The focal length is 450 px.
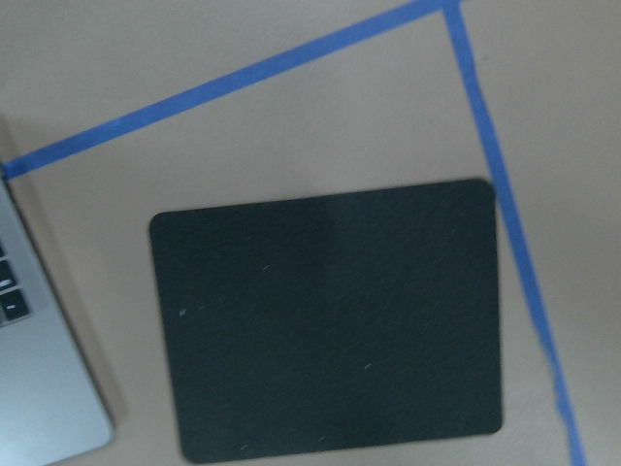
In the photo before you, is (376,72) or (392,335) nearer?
(376,72)

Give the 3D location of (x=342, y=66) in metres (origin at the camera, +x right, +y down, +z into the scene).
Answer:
(0.018, -0.094, 0.254)

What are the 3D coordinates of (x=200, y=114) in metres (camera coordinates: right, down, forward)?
(-0.063, -0.068, 0.258)

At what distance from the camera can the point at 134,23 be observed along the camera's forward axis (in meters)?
0.250

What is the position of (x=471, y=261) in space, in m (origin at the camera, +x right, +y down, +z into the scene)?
(0.097, 0.018, 0.272)

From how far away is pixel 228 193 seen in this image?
0.868 feet

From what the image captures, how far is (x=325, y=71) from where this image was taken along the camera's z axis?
0.254 metres

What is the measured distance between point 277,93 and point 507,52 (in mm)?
133

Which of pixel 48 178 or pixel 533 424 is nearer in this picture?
pixel 48 178

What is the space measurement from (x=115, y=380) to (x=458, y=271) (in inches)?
8.83

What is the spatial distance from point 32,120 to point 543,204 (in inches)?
11.96

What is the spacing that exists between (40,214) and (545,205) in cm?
30.1

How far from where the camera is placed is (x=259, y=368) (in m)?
0.281

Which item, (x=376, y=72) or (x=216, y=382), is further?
(x=216, y=382)

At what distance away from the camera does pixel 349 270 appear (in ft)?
0.892

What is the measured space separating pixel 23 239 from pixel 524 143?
0.298 m

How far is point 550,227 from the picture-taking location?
0.269 m

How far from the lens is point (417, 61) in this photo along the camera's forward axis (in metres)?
0.254

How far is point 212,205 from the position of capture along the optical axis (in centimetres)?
26.6

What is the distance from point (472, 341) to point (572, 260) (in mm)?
78

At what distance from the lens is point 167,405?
0.285 metres
